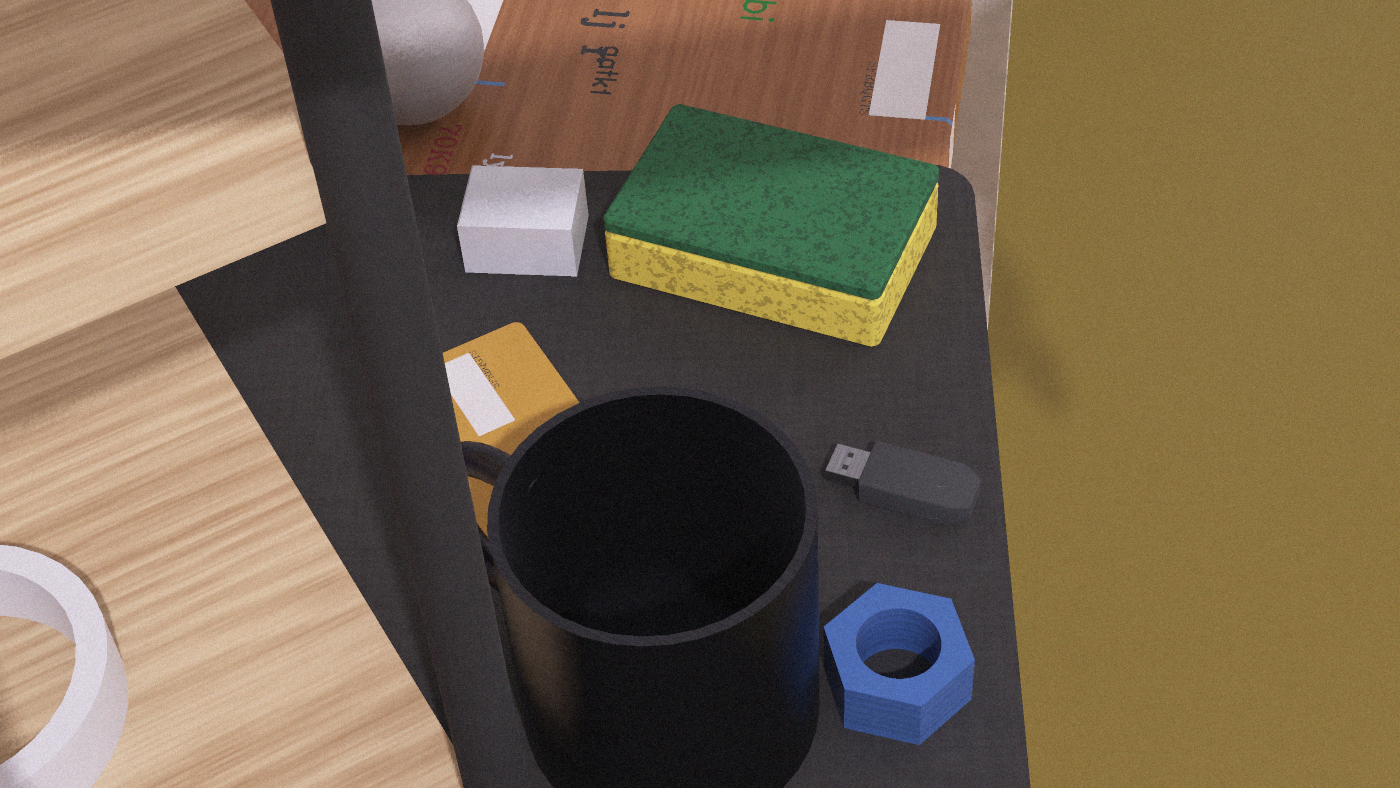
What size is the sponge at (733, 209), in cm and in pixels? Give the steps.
Real span ~ 10.4 cm
Opposite edges: (625, 181), (919, 259)
Apparent span = sqrt((919 - 625)**2 + (259 - 181)**2) = 304 px
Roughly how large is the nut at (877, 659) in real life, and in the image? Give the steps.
Real span ~ 4.3 cm
Opposite edges: (824, 648), (972, 679)
Apparent span = sqrt((972 - 824)**2 + (679 - 648)**2) = 151 px
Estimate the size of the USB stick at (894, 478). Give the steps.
Real span ~ 4.8 cm
Opposite edges: (829, 461), (976, 500)
Apparent span = sqrt((976 - 829)**2 + (500 - 461)**2) = 152 px
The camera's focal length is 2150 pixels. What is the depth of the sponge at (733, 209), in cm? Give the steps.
Distance = focal length * real span / apparent span = 2150 * 10.4 / 304 = 73.6 cm
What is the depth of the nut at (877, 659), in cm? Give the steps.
Distance = focal length * real span / apparent span = 2150 * 4.3 / 151 = 61.2 cm
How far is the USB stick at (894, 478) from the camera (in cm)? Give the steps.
Distance = focal length * real span / apparent span = 2150 * 4.8 / 152 = 67.9 cm
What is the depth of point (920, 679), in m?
0.609
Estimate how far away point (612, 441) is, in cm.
60.2
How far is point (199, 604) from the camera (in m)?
0.646
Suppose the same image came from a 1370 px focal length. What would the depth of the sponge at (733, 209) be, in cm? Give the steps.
Distance = focal length * real span / apparent span = 1370 * 10.4 / 304 = 46.9 cm
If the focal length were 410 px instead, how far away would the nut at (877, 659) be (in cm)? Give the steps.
Distance = focal length * real span / apparent span = 410 * 4.3 / 151 = 11.7 cm
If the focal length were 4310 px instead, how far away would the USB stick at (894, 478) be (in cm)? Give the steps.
Distance = focal length * real span / apparent span = 4310 * 4.8 / 152 = 136.1 cm
